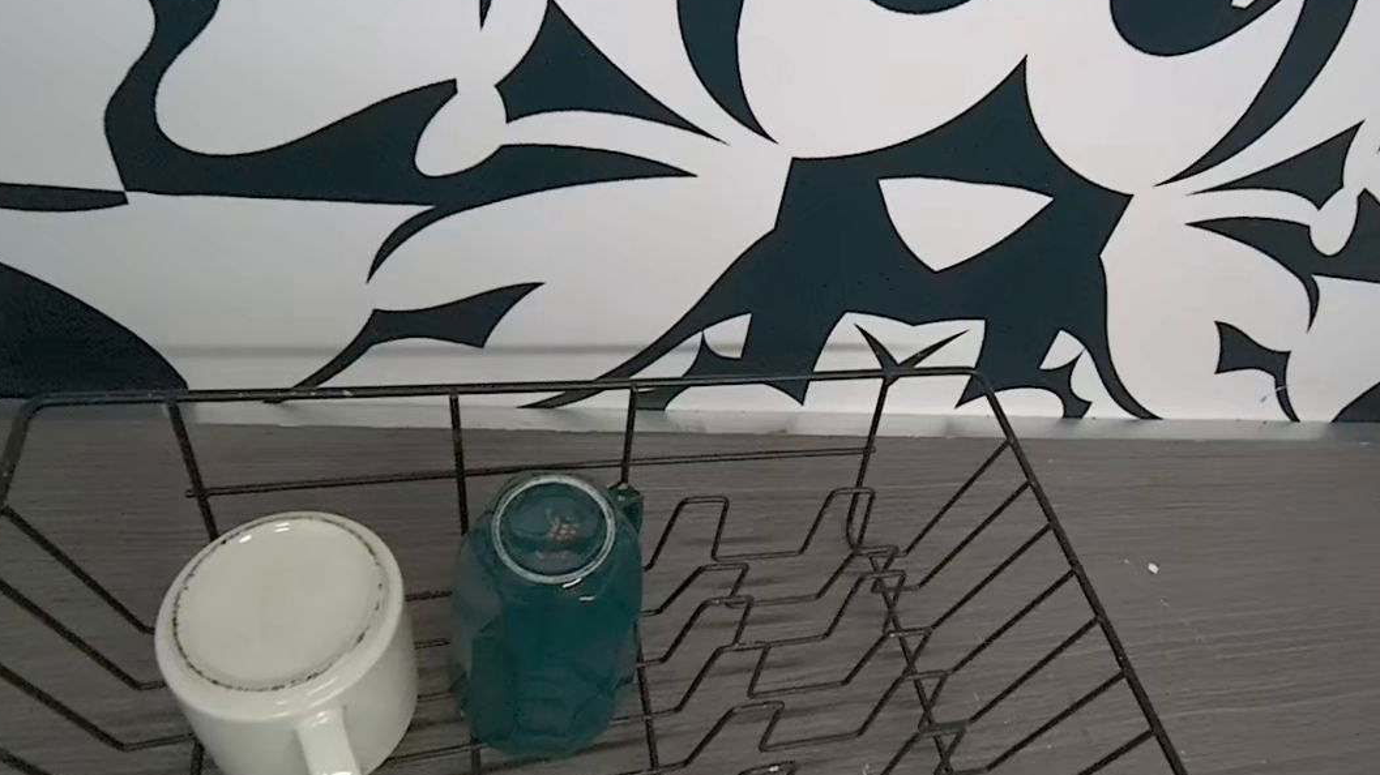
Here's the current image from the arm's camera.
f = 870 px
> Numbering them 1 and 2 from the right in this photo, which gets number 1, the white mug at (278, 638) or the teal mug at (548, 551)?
the teal mug
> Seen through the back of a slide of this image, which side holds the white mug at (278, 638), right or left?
right
